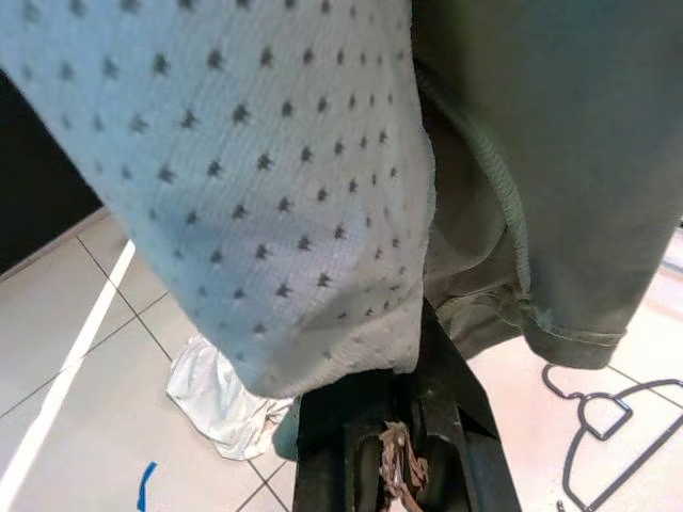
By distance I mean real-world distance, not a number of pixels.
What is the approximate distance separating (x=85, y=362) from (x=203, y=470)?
0.432 metres

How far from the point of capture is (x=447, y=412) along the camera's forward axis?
0.064 meters

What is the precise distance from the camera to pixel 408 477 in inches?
2.56

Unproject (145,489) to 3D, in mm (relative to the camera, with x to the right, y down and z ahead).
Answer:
(-360, 437, 792)

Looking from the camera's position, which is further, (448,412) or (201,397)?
(201,397)

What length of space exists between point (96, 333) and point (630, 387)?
1.133 m

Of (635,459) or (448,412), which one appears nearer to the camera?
(448,412)

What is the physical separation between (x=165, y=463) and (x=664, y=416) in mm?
860

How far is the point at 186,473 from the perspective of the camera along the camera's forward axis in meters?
0.795

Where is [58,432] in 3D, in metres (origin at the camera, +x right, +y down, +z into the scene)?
(-0.593, 0.379, 0.904)

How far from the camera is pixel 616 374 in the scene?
2.413 feet

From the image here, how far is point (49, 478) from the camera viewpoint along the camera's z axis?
2.772ft

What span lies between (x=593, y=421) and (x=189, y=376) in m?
0.744

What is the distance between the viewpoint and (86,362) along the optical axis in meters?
1.007

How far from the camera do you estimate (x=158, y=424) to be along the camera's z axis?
2.848 feet

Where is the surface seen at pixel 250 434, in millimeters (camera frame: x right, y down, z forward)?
(-169, 338, 794)

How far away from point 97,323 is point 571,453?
3.470 feet

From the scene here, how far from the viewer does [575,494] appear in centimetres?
63.6

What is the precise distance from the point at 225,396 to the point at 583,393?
641mm

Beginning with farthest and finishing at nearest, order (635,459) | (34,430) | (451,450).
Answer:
(34,430) → (635,459) → (451,450)

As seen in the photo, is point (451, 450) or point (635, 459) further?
point (635, 459)

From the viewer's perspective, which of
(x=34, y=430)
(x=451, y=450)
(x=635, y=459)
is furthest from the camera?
(x=34, y=430)

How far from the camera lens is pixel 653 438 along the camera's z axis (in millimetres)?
663
